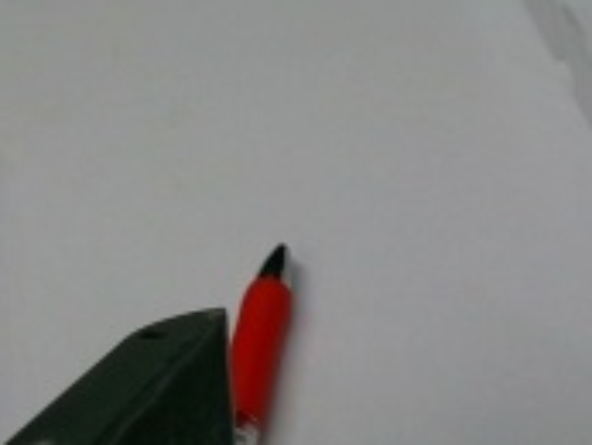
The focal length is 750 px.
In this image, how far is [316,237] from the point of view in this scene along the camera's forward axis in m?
0.205

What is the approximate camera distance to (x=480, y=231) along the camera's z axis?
0.630ft

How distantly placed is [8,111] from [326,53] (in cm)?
11.7

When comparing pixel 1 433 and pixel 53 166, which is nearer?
pixel 1 433

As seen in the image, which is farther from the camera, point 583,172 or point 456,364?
point 583,172

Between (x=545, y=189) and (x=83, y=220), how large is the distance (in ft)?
0.441

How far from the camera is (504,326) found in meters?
0.165

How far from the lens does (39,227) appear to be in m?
0.237

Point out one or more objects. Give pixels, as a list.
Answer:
- pen (248, 439)

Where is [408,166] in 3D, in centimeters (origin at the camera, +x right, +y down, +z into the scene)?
(3.4, -1.7, 22.0)

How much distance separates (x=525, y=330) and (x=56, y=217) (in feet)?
0.477

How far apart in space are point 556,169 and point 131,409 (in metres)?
0.160

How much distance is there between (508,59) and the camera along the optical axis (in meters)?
0.254

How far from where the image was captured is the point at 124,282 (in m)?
0.209

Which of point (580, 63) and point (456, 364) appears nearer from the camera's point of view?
point (456, 364)

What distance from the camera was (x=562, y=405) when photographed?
0.146 metres

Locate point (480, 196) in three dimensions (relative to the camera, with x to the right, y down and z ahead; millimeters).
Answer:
(51, -7, 203)

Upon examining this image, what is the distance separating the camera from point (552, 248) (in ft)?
0.593
